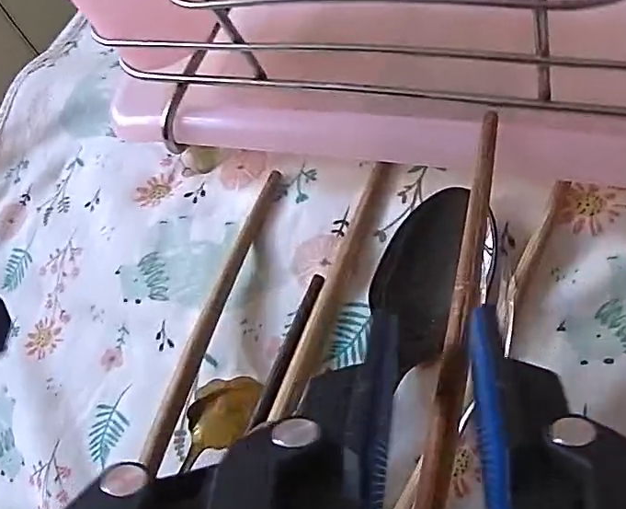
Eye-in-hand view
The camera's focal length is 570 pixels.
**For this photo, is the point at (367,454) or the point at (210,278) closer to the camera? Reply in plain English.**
Out of the point at (367,454) and the point at (210,278), closest to the camera is the point at (367,454).

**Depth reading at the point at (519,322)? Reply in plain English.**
From the look of it, the point at (519,322) is 16 cm from the camera.

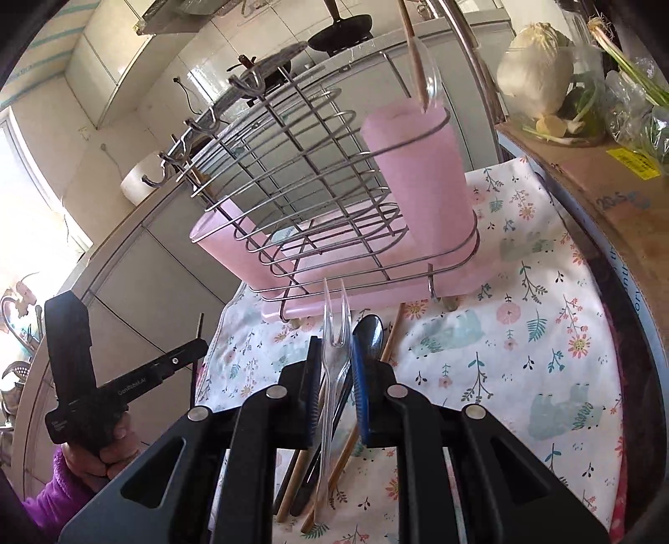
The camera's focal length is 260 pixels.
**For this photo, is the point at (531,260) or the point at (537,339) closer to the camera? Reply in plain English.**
Out of the point at (531,260) and the point at (537,339), closest to the camera is the point at (537,339).

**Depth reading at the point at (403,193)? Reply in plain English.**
From the look of it, the point at (403,193) is 16 cm from the camera.

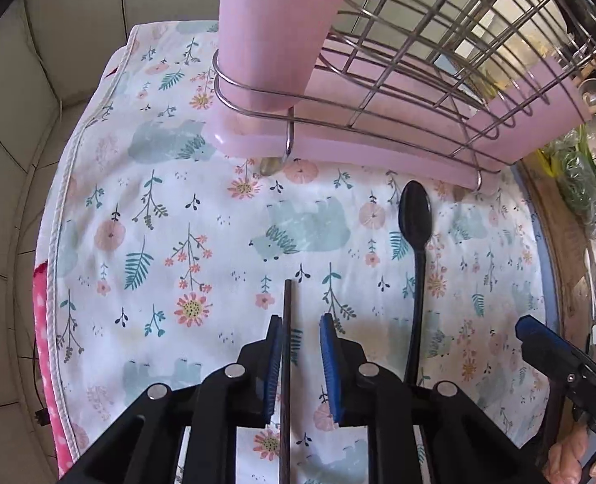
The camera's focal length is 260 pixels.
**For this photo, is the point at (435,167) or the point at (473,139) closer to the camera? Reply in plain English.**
Out of the point at (435,167) and the point at (473,139), closest to the camera is the point at (473,139).

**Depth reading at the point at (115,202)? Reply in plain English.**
From the look of it, the point at (115,202) is 14 cm from the camera.

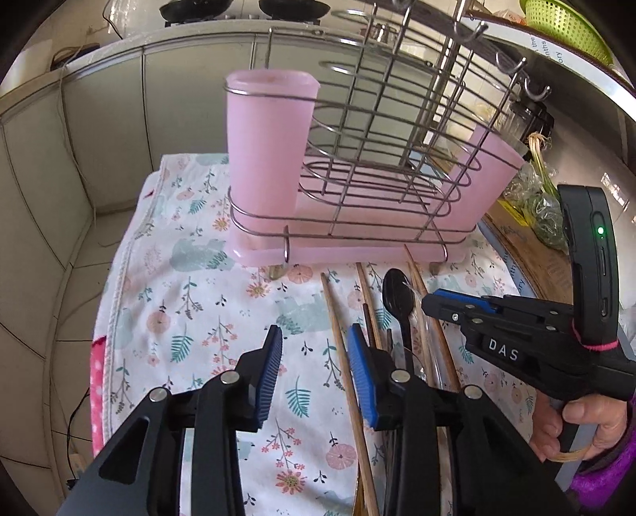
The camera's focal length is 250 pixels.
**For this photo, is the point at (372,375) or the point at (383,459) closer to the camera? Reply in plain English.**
Out of the point at (372,375) and the point at (383,459), closest to the camera is the point at (372,375).

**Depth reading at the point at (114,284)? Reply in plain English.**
From the look of it, the point at (114,284) is 17 cm from the camera.

